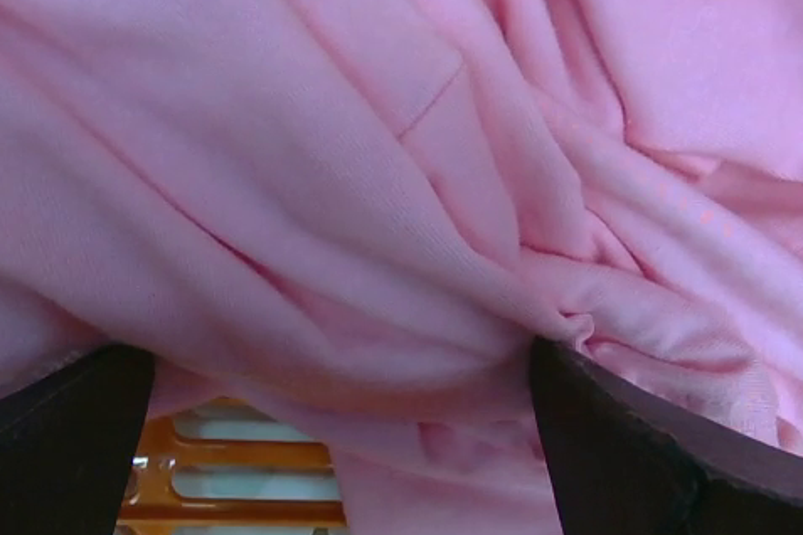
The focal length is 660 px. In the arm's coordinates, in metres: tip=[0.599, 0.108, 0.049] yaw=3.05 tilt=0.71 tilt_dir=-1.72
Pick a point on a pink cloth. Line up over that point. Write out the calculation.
Pink cloth: pixel (320, 118)
Where the gripper would land: (338, 350)
Offset right in the image ~ -0.003 m
Offset up in the image ~ 0.049 m
Image right, in the arm's axes = (cos(yaw), sin(yaw)) = (cos(3.05), sin(3.05)) = (-0.996, 0.091)
Image up, in the arm's axes = (-sin(yaw), cos(yaw)) = (-0.091, -0.996)
Move = offset right * image right + offset up * image up = -0.003 * (-0.996, 0.091) + 0.049 * (-0.091, -0.996) = (-0.001, -0.049) m
Goal = tip + move = (0.599, 0.108) + (-0.001, -0.049) = (0.598, 0.059) m
Length of the move = sqrt((-0.001)**2 + (-0.049)**2) = 0.049 m
Lined up before the move (within 0.02 m)? 0.049 >= 0.02, so no
